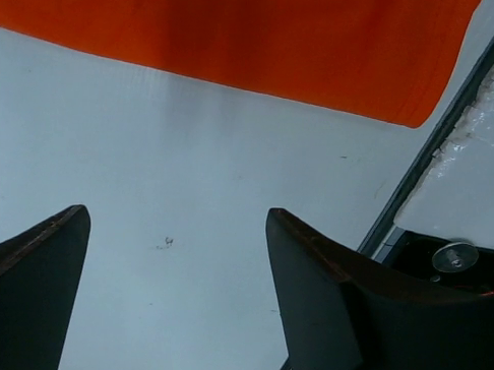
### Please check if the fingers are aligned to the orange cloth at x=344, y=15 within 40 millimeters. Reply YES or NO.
NO

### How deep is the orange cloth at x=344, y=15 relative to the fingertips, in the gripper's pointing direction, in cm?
about 10.1 centimeters

